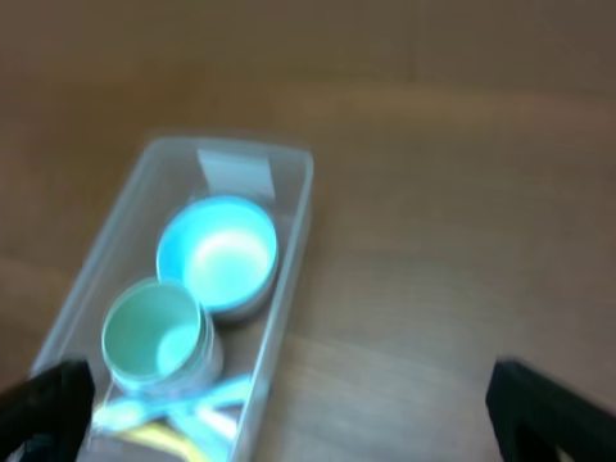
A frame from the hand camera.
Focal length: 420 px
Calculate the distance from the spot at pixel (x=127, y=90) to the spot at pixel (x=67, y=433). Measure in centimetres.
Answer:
approximately 62.9 cm
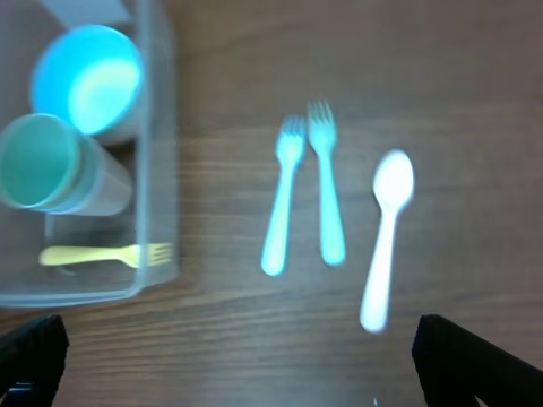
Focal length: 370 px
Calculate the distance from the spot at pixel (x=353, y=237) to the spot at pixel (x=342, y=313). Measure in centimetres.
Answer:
approximately 6.9 cm
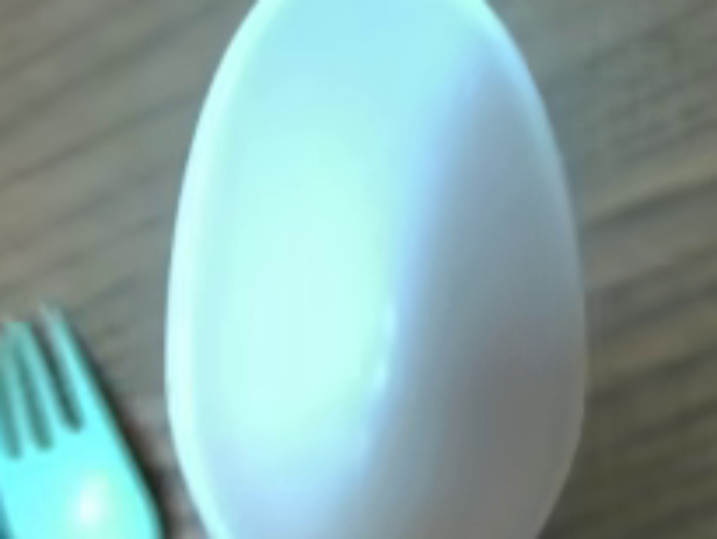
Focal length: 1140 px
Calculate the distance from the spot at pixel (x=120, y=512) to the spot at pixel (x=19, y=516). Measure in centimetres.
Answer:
approximately 1.8 cm
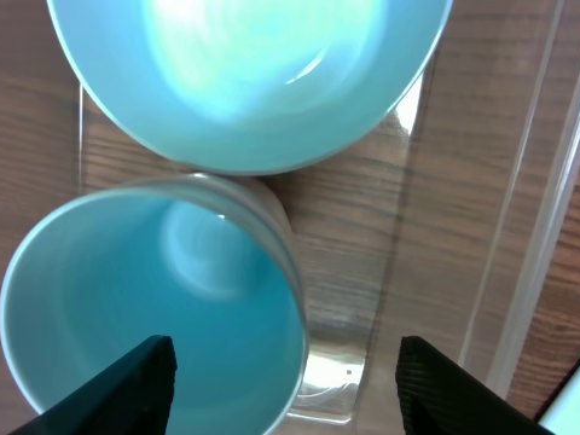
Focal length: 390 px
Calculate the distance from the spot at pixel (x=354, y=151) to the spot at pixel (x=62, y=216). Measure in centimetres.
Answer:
approximately 12.7 cm
